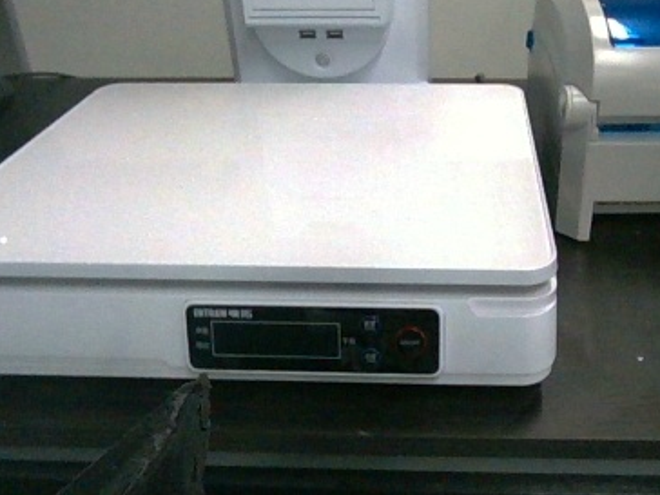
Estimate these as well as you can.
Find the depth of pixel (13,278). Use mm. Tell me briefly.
In this image, the depth of pixel (13,278) is roughly 406 mm.
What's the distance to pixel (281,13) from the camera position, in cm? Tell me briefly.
Measured from the camera, pixel (281,13) is 62.5 cm away.
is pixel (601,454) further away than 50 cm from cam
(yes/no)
No.
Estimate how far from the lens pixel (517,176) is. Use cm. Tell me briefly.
Looking through the camera, pixel (517,176) is about 44.2 cm away.
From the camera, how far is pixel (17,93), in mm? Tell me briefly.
The camera is separated from pixel (17,93) by 919 mm.
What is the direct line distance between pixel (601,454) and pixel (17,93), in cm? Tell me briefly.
The vector from pixel (601,454) to pixel (17,93) has a length of 80.1 cm.
